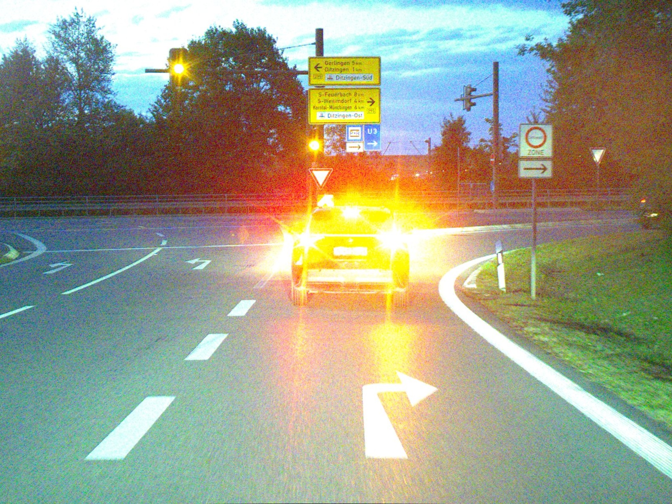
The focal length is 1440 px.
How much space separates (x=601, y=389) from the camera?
13.2 metres

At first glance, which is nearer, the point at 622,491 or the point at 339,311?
the point at 622,491

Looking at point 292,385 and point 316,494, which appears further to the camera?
point 292,385

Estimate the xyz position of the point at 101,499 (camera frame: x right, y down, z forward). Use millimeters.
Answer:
(-1299, 1363, 7970)

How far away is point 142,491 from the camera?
8208 mm

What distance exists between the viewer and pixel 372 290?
21.7m

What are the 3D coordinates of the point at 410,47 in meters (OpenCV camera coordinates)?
(2.55, -7.00, 49.59)

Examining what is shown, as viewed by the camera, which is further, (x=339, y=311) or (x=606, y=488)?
(x=339, y=311)

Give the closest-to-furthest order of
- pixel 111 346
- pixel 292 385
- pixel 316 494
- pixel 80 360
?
pixel 316 494, pixel 292 385, pixel 80 360, pixel 111 346

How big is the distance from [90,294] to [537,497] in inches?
768

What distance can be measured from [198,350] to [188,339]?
49.2 inches

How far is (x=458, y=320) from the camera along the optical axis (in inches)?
829

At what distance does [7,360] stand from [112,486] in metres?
7.87

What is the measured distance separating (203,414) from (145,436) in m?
1.12

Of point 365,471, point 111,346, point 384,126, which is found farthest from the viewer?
point 384,126

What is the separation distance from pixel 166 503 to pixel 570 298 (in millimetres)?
21206

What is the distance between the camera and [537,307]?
2489 centimetres

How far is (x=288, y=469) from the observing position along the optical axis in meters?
9.02

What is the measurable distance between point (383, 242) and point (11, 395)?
9.42m

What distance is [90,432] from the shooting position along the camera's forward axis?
1046 centimetres

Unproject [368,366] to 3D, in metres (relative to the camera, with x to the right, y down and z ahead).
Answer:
(0.34, 1.17, 14.90)

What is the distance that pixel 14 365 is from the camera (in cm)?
1532

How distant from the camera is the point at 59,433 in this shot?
10554 millimetres
